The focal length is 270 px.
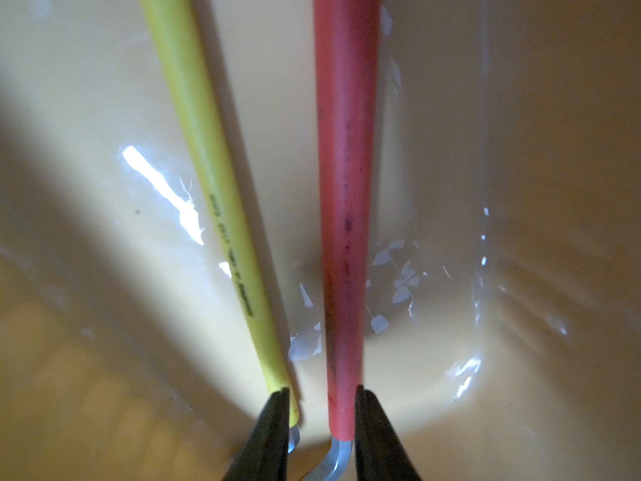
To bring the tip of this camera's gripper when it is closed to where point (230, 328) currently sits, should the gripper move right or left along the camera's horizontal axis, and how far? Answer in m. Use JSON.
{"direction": "left", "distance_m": 0.031}

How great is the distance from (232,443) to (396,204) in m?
0.123

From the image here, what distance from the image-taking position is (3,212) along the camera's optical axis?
64 mm

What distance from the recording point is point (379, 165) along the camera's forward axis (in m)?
0.075

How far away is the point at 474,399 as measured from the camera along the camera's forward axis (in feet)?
0.419

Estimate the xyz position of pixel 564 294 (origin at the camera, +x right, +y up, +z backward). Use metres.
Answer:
(0.071, -0.014, -0.078)

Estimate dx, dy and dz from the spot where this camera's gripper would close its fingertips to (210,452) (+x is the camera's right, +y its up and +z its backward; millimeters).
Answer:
(-48, -33, -20)

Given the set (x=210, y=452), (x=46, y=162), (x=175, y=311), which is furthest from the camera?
(x=210, y=452)

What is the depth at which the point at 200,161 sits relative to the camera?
0.063 m

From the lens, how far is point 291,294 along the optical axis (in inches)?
3.53

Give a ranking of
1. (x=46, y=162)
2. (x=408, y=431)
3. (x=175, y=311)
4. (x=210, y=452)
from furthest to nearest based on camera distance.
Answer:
(x=408, y=431), (x=210, y=452), (x=175, y=311), (x=46, y=162)

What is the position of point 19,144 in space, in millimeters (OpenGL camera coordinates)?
(-66, 20, -59)

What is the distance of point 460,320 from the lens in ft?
0.352

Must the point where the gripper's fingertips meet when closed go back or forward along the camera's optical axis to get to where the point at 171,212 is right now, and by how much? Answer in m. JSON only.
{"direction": "back", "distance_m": 0.023}

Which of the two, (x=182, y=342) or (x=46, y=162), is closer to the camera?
(x=46, y=162)

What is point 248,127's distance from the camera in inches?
2.53

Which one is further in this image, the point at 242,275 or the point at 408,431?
the point at 408,431

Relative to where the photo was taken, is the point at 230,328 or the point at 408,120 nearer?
the point at 408,120

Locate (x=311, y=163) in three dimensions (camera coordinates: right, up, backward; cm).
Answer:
(-0.2, 1.9, -7.1)

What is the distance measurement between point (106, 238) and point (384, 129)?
0.078m

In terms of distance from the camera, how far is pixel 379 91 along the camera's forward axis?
0.217ft

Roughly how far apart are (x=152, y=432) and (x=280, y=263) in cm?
7.3

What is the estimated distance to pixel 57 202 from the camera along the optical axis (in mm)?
65

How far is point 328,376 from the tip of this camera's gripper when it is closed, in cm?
1.0

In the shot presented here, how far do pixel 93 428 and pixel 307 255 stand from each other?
77mm

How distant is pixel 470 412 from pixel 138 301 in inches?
5.88
